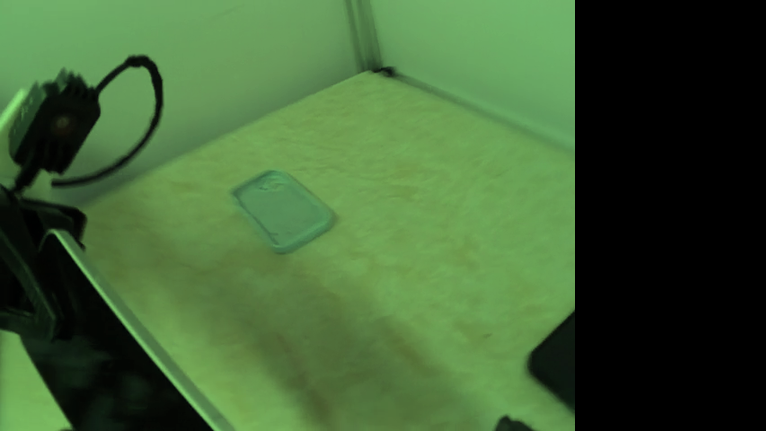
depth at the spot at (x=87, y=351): 182 millimetres
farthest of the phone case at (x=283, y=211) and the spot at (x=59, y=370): the phone case at (x=283, y=211)
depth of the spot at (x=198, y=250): 541 millimetres
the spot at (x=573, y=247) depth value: 386 millimetres
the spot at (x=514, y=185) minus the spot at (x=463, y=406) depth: 165 millimetres
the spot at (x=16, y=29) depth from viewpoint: 565 millimetres
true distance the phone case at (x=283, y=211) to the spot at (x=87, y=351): 386 millimetres
